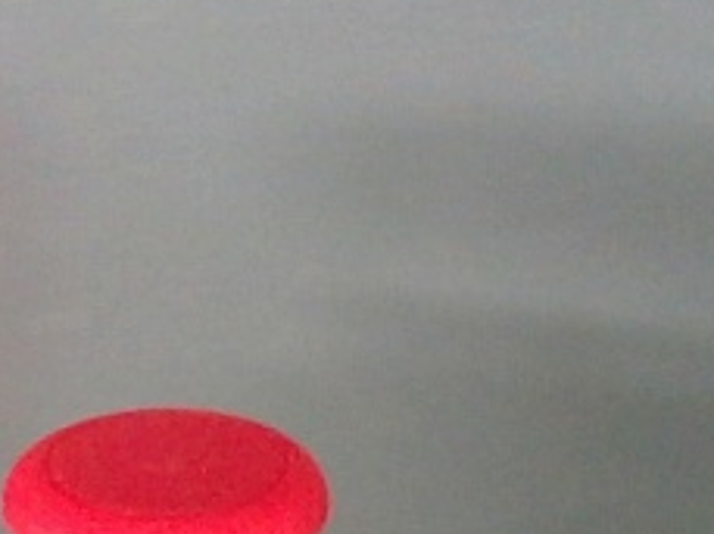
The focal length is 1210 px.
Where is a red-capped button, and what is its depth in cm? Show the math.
Location: (163, 507)
Opposite edges: (4, 509), (325, 509)
Apparent size = 325 - 4 = 321 px
Actual size ≈ 3.8 cm
Distance from the camera = focal length * actual size / apparent size = 1210 * 3.8 / 321 = 14.3 cm
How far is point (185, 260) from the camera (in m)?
0.357
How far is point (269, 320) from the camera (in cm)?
35.9
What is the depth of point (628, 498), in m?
0.363
